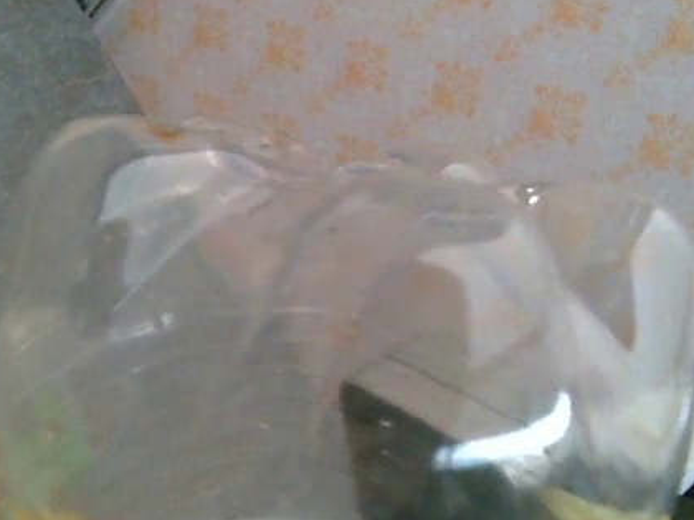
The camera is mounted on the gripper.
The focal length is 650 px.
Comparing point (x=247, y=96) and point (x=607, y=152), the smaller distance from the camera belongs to point (x=607, y=152).
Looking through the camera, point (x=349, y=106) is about 67.1 centimeters away.
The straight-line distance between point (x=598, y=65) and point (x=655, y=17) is 5.2 centimeters.
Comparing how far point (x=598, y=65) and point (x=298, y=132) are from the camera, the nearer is point (x=598, y=65).
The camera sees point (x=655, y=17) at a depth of 55.0 centimeters.
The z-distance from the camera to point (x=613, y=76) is 57.1 centimeters.
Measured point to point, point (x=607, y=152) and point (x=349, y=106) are 24.6 centimeters apart.
